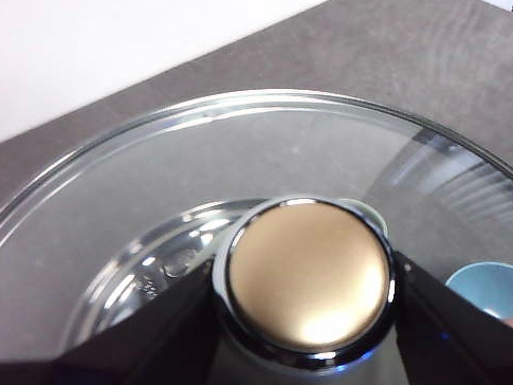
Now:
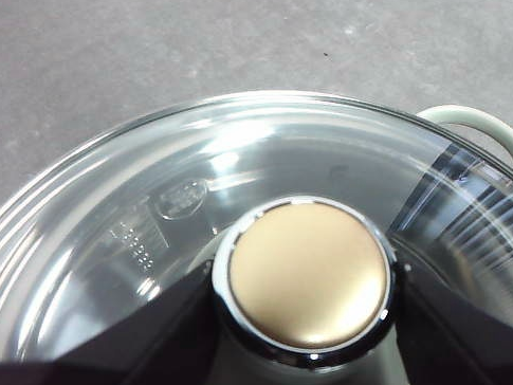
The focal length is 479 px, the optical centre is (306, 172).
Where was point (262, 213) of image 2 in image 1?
moved
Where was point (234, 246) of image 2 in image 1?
moved
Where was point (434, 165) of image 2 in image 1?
hidden
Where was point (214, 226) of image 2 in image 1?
hidden
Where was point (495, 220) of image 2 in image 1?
hidden
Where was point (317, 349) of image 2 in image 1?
moved
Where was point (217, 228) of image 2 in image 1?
hidden
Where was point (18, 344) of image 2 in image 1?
hidden
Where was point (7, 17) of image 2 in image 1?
[46, 148]
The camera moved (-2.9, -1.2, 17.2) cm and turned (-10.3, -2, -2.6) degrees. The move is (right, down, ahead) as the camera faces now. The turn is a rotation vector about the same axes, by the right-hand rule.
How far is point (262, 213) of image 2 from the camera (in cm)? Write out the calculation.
Match in image 1: it moved, so can't triangulate
Estimated depth ≈ 11.4 cm
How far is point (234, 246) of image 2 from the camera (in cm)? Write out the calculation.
Match in image 1: it moved, so can't triangulate
Estimated depth ≈ 11.0 cm
